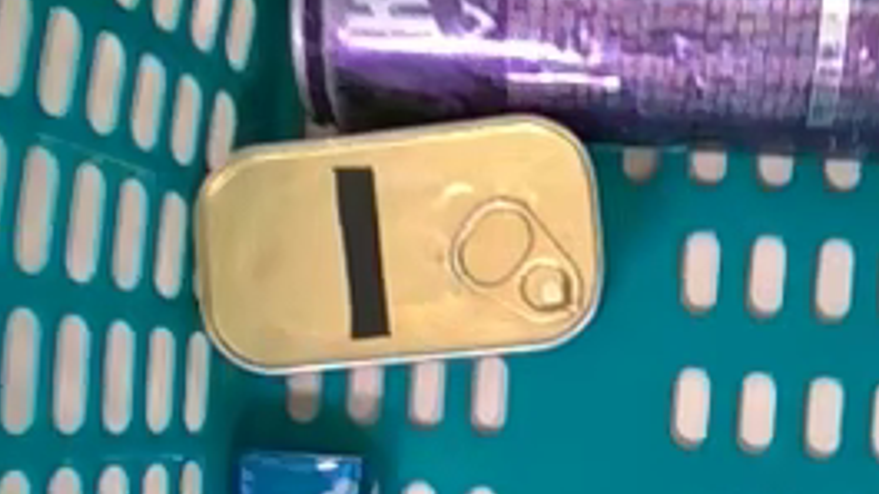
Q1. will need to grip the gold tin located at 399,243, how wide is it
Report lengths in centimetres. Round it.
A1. 6 cm

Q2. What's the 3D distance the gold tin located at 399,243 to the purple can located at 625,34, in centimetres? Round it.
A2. 7 cm

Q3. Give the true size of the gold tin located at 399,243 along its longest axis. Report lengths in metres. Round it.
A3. 0.10 m

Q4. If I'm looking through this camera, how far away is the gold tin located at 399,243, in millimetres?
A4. 318 mm

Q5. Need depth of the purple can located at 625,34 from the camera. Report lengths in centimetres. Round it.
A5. 30 cm

